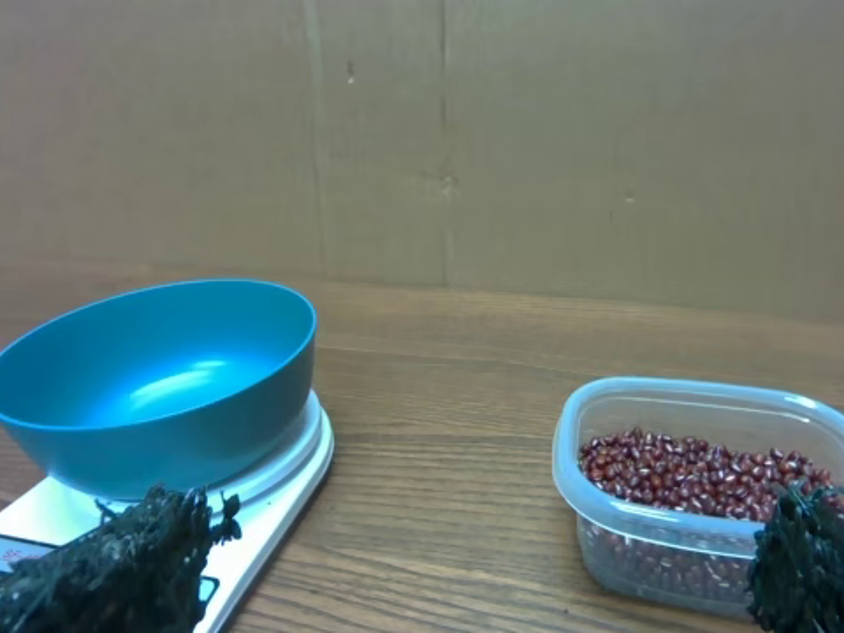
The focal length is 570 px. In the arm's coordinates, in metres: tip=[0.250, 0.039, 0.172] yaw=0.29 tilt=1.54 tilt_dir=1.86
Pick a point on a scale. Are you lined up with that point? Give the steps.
Scale: pixel (51, 516)
Where the gripper would land if lowered straight down: below the image
Error right in the image ≈ -0.238 m
Error up in the image ≈ 0.154 m
Image right, in the arm's axes = (cos(yaw), sin(yaw)) = (cos(0.29), sin(0.29)) = (0.958, 0.286)
Image up, in the arm's axes = (-sin(yaw), cos(yaw)) = (-0.286, 0.958)
Move = error right × image right + error up × image up = -0.238 × (0.958, 0.286) + 0.154 × (-0.286, 0.958) = (-0.272, 0.079) m
New position = tip + move = (0.250, 0.039) + (-0.272, 0.079) = (-0.022, 0.118) m
Distance to move = √((-0.272)² + 0.079²) = 0.283 m
Lined up (within 0.02 m)? 0.283 ≥ 0.02, so no
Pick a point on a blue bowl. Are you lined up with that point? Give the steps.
Blue bowl: pixel (146, 394)
Where the gripper would land if lowered straight down: below the image
Error right in the image ≈ -0.229 m
Error up in the image ≈ 0.242 m
Image right, in the arm's axes = (cos(yaw), sin(yaw)) = (cos(0.29), sin(0.29)) = (0.958, 0.286)
Image up, in the arm's axes = (-sin(yaw), cos(yaw)) = (-0.286, 0.958)
Move = error right × image right + error up × image up = -0.229 × (0.958, 0.286) + 0.242 × (-0.286, 0.958) = (-0.289, 0.166) m
New position = tip + move = (0.250, 0.039) + (-0.289, 0.166) = (-0.039, 0.205) m
Distance to move = √((-0.289)² + 0.166²) = 0.333 m
Lined up (within 0.02 m)? 0.333 ≥ 0.02, so no
